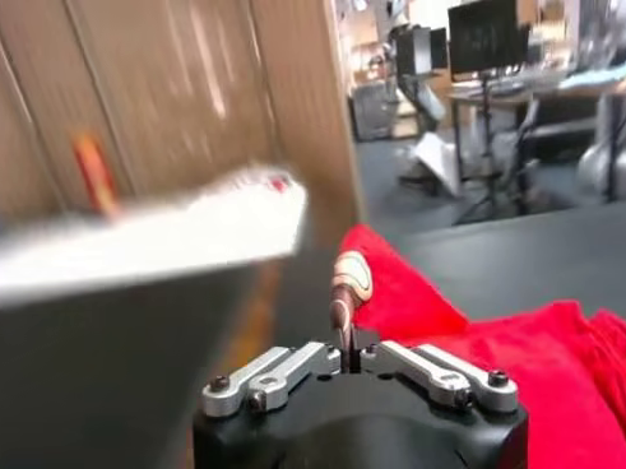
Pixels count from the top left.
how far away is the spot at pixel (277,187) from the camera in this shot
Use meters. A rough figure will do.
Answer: 1.0 meters
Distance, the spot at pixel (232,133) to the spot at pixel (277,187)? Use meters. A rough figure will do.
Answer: 0.5 meters
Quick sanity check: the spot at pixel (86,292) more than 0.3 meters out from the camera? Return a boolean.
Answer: true
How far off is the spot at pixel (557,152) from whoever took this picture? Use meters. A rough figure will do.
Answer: 3.6 meters
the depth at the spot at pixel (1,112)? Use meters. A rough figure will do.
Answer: 1.4 meters
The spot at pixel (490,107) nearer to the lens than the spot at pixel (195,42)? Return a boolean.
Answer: false
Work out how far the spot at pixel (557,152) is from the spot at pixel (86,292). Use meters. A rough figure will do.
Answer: 4.0 meters
